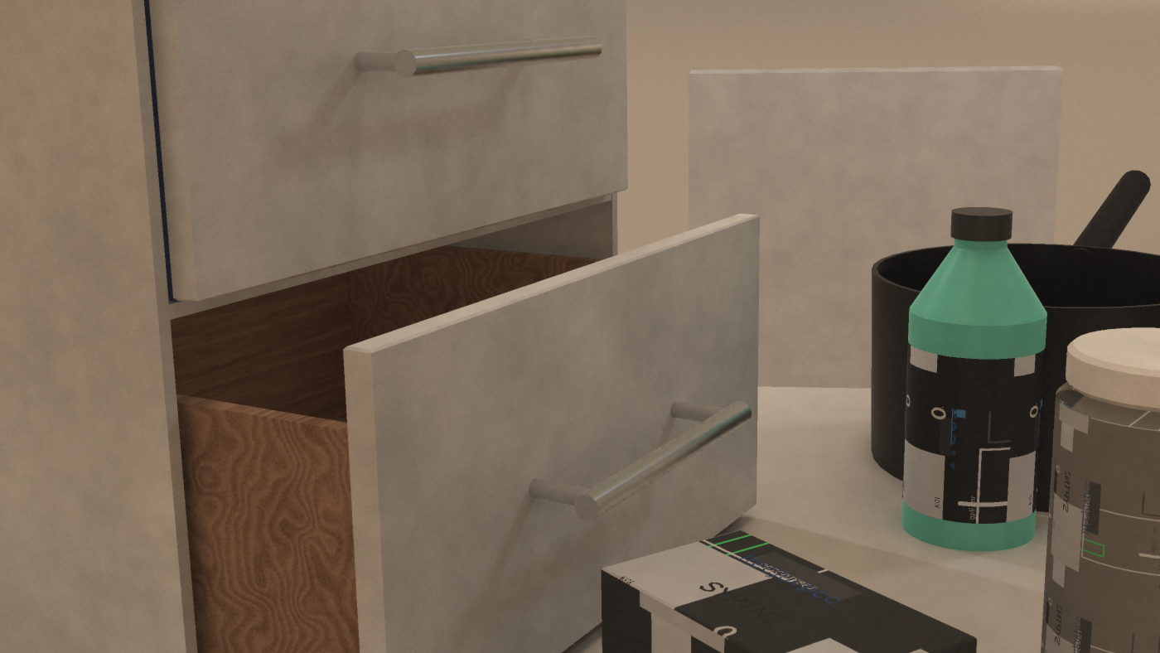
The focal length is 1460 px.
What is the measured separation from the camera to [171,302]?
0.54 meters

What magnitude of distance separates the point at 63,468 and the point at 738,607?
26.6 centimetres

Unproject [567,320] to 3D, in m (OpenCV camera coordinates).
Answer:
(-0.005, -0.003, 0.601)

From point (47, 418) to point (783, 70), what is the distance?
1.63m

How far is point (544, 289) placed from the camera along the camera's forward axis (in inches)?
23.01

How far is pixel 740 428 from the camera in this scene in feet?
2.52

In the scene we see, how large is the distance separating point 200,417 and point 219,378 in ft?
0.92

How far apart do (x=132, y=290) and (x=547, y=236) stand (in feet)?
1.11

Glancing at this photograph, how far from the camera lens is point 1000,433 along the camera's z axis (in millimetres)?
733

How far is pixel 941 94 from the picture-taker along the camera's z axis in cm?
204.4

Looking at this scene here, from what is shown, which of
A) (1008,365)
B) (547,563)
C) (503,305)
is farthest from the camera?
(1008,365)

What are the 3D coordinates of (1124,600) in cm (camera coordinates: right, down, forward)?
(19.5, 9.8, 52.3)

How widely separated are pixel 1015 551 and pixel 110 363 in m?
0.46

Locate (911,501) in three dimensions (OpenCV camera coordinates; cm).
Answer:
(17.3, 9.2, 76.7)

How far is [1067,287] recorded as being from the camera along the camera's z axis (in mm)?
956

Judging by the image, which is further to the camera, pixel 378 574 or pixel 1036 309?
pixel 1036 309

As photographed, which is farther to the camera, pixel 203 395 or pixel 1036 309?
pixel 203 395

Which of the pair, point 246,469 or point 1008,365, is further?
point 1008,365

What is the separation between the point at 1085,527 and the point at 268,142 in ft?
1.09

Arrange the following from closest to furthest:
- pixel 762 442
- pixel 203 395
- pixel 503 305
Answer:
pixel 503 305 < pixel 203 395 < pixel 762 442

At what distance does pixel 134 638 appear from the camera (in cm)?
56.9

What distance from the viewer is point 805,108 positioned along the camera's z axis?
207.1 centimetres

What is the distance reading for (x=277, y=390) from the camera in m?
0.85
